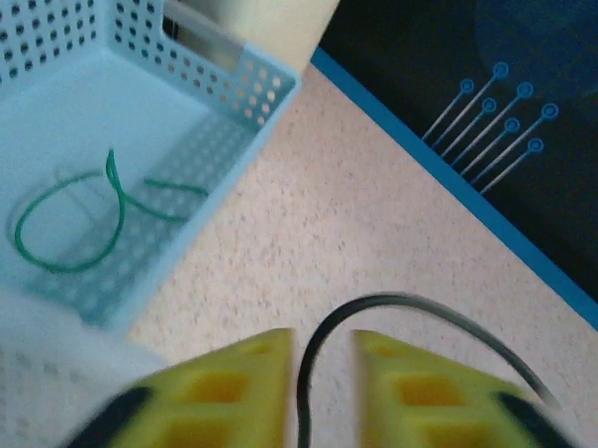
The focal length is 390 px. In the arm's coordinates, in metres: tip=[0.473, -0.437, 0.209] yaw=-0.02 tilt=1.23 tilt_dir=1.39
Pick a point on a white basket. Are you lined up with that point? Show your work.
White basket: at (62, 366)
Where the gripper would land, going straight down: below the image
Offset right in the image ~ -0.068 m
Offset up in the image ~ 0.014 m
Image right, in the arm's axes = (cos(yaw), sin(yaw)) = (cos(-0.02), sin(-0.02)) = (1.000, -0.020)
Image up, in the arm's axes = (-sin(yaw), cos(yaw)) = (0.020, 1.000)
Move = offset right * image right + offset up * image up = -0.068 * (1.000, -0.020) + 0.014 * (0.020, 1.000) = (-0.068, 0.015) m
Goal = tip + move = (0.473, -0.437) + (-0.068, 0.015) = (0.405, -0.422) m
Length of the move = sqrt((-0.068)**2 + 0.015**2) = 0.070 m
Lined up (within 0.02 m)? 0.070 >= 0.02, so no
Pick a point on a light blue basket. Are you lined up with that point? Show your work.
Light blue basket: at (95, 81)
Where the gripper would land, going straight down: below the image
Offset right in the image ~ -0.158 m
Offset up in the image ~ 0.288 m
Image right, in the arm's axes = (cos(yaw), sin(yaw)) = (cos(-0.02), sin(-0.02)) = (1.000, -0.020)
Image up, in the arm's axes = (-sin(yaw), cos(yaw)) = (0.020, 1.000)
Move = offset right * image right + offset up * image up = -0.158 * (1.000, -0.020) + 0.288 * (0.020, 1.000) = (-0.152, 0.291) m
Goal = tip + move = (0.473, -0.437) + (-0.152, 0.291) = (0.321, -0.146) m
Length of the move = sqrt((-0.152)**2 + 0.291**2) = 0.328 m
Lined up (within 0.02 m)? 0.328 >= 0.02, so no
